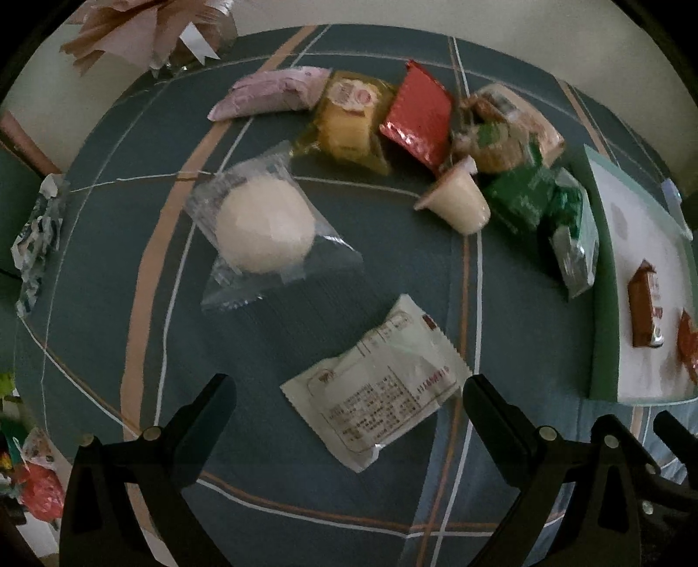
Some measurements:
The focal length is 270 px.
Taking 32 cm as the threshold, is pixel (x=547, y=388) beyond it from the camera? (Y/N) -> N
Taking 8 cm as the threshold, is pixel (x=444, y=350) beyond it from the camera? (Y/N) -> Y
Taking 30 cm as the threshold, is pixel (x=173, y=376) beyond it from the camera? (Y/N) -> N
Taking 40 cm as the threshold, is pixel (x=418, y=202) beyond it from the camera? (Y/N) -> N
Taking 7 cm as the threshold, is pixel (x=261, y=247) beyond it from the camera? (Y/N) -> Y
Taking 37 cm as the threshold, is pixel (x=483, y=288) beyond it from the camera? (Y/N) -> N
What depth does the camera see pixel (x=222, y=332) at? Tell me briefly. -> About 15.2 cm.
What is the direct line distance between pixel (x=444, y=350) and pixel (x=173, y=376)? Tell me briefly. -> I get 16.9 cm.
